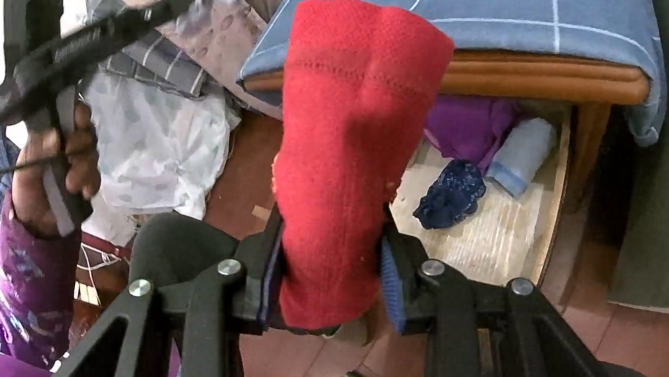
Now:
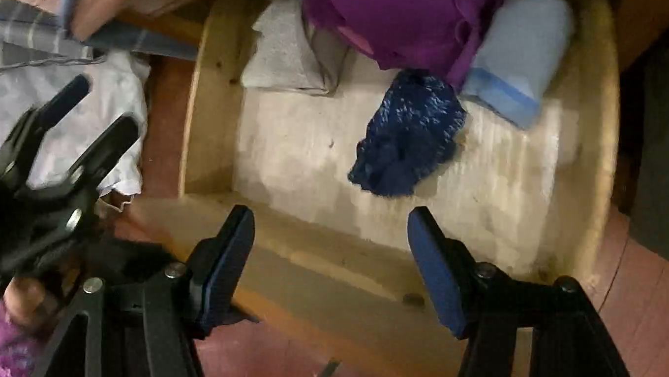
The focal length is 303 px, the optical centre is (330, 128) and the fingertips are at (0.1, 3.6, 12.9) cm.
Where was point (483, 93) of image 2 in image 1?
[497, 176]
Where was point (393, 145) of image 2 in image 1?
[442, 198]
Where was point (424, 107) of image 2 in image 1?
[462, 180]
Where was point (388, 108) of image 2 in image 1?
[442, 178]
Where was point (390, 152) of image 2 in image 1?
[440, 201]
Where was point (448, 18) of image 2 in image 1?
[485, 131]
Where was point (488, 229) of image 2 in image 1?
[490, 259]
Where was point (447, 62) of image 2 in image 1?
[480, 156]
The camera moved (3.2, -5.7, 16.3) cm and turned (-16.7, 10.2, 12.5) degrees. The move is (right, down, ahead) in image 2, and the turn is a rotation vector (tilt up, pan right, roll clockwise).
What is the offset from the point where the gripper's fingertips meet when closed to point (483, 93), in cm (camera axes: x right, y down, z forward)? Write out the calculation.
In image 1: (497, 176)
Lens distortion: too large to triangulate
Depth by eye ≈ 18.3 cm
Right of the camera ≈ 10.3 cm
Down from the camera ≈ -2.4 cm
Offset = (right, down, depth) − fingertips = (10.3, -2.4, 18.3) − (0.1, 3.6, 12.9) = (10.2, -6.0, 5.4) cm
If I closed now, would that point be between the fingertips? no
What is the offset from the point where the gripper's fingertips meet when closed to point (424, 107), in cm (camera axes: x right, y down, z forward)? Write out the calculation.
In image 1: (462, 180)
Lens distortion: too large to triangulate
Depth by eye ≈ 20.1 cm
Right of the camera ≈ 6.5 cm
Down from the camera ≈ -1.5 cm
Offset = (right, down, depth) − fingertips = (6.5, -1.5, 20.1) − (0.1, 3.6, 12.9) = (6.4, -5.1, 7.2) cm
If I closed now, would that point be between the fingertips? no
